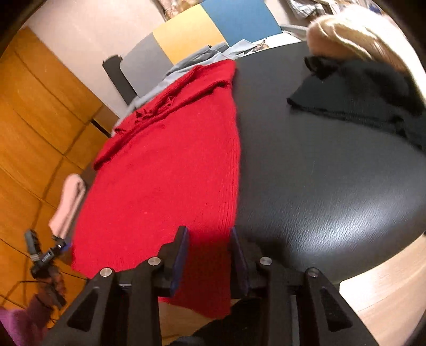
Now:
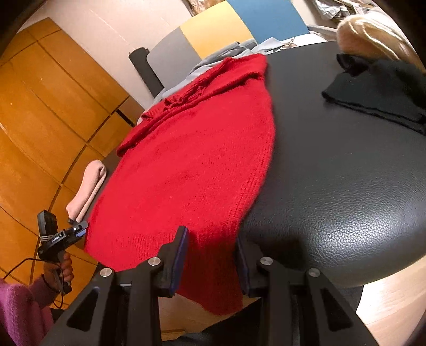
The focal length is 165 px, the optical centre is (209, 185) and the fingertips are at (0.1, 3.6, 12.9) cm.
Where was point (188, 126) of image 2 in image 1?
[159, 139]
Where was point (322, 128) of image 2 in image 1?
[286, 137]
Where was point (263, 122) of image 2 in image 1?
[228, 134]
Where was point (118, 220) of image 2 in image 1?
[100, 236]
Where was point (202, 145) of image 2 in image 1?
[172, 159]
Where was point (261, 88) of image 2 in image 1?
[228, 97]
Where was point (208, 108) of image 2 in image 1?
[177, 120]
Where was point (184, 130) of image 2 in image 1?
[155, 143]
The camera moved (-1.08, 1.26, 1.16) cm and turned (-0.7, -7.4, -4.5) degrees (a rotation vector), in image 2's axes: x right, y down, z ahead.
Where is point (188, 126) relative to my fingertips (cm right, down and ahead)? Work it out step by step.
Same point in image 1: (159, 139)
Lens distortion: small
Corrected for the turn = (159, 139) rotated by (0.7, 7.4, 4.5) degrees = (185, 135)
Parallax in y = 135 - 126 = 9 px, too small to triangulate
Estimated depth ≈ 28.6 cm
Right of the camera ≈ -3.9 cm
Down from the camera ≈ -10.7 cm
Offset = (right, down, depth) - fingertips = (-3.9, -10.7, 28.6) - (0.1, 3.6, 12.9) = (-4.0, -14.3, 15.7) cm
Is that point where the fingertips would close? no
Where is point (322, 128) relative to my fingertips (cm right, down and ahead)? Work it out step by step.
Same point in image 1: (286, 137)
Lens distortion: too large to triangulate
Estimated depth ≈ 14.4 cm
Right of the camera ≈ 12.6 cm
Down from the camera ≈ -6.3 cm
Offset = (right, down, depth) - fingertips = (12.6, -6.3, 14.4) - (0.1, 3.6, 12.9) = (12.5, -9.9, 1.5) cm
Is that point where the fingertips would close? no
